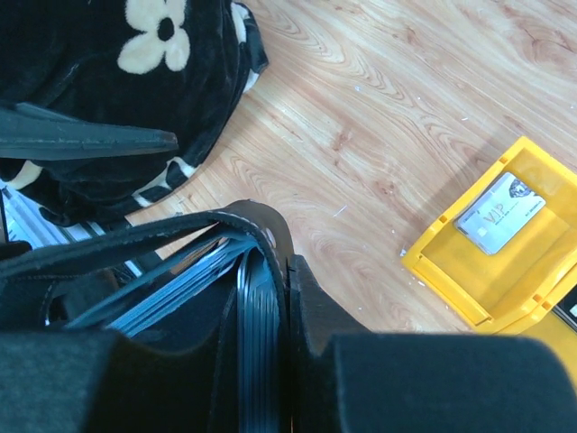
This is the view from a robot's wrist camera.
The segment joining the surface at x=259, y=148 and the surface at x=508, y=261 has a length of 0.342 m.
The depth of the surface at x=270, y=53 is 0.569 m.
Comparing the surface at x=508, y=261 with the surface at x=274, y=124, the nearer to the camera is the surface at x=508, y=261.
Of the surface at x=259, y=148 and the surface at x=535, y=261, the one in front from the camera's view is the surface at x=535, y=261.
